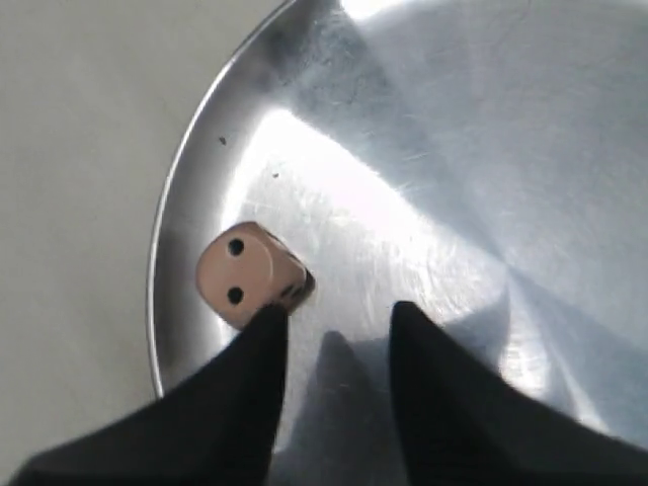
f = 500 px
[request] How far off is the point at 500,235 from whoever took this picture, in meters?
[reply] 0.174 meters
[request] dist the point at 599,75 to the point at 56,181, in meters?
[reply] 0.222 meters
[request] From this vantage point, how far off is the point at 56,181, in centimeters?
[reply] 22.2 centimeters
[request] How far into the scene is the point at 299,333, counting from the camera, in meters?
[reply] 0.179 meters
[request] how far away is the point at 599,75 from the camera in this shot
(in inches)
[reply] 7.0 inches
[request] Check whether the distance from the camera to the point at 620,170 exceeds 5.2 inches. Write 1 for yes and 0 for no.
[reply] 1
